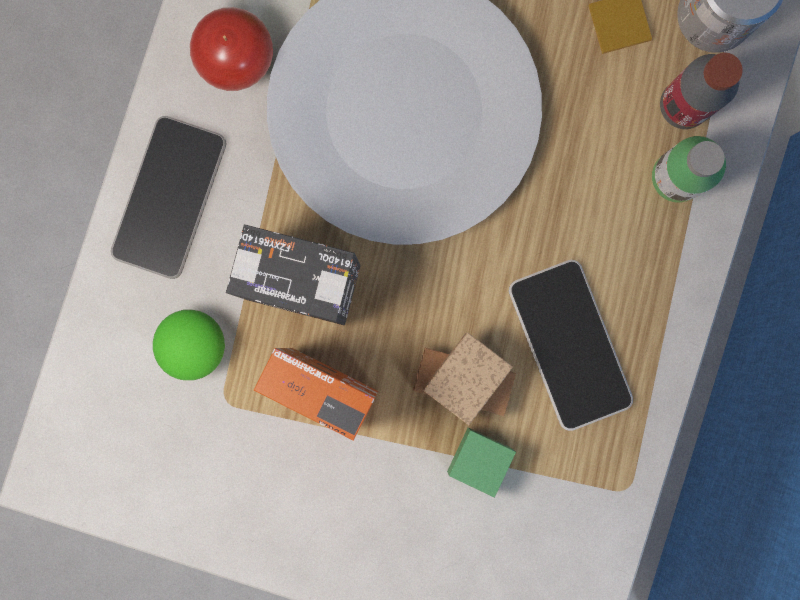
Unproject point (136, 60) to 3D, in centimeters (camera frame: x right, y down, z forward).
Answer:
(-41.2, -37.5, 193.3)

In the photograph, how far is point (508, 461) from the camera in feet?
3.731

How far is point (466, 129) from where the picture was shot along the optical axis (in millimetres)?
1192

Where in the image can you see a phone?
[570,345]

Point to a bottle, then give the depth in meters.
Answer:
[689, 169], 1.096 meters

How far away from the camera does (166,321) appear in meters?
1.137

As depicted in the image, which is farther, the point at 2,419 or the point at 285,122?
the point at 2,419

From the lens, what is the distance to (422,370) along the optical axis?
1155mm

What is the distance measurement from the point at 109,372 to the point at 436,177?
0.366m

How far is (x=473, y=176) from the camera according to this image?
3.889 ft

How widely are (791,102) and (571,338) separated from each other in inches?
37.01

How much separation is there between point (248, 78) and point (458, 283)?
0.277 meters

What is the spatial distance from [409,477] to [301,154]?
0.326 metres

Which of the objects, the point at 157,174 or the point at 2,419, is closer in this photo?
the point at 157,174

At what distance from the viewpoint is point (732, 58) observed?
1052 millimetres

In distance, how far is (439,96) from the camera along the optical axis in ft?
3.917

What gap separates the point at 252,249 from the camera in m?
1.035

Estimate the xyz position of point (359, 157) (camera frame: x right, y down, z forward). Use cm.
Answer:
(-3.9, -13.7, 119.1)
